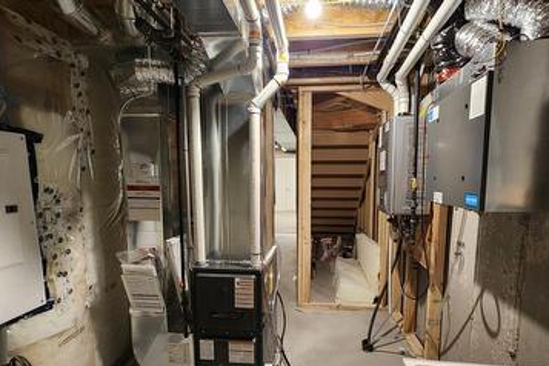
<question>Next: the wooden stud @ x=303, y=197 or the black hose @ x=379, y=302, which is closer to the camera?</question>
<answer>The black hose</answer>
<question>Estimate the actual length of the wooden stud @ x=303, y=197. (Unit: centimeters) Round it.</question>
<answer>Approx. 209 cm</answer>
